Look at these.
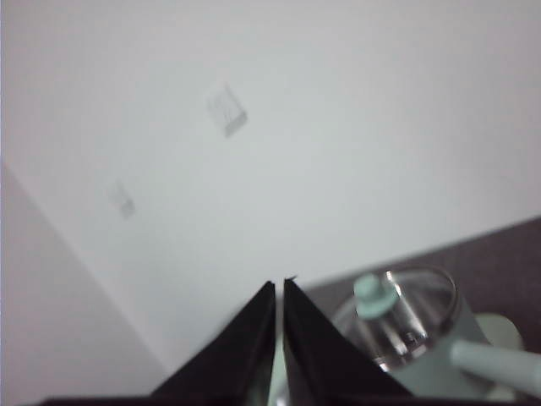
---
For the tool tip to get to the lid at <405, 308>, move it 14.3 cm right, 19.5 cm down and 25.2 cm forward.
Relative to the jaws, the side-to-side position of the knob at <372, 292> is 9.8 cm right.
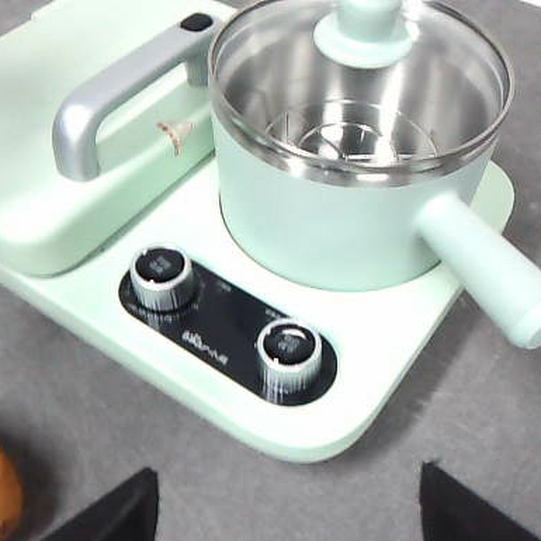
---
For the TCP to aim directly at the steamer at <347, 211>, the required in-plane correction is 2.9 cm right and 1.7 cm up.
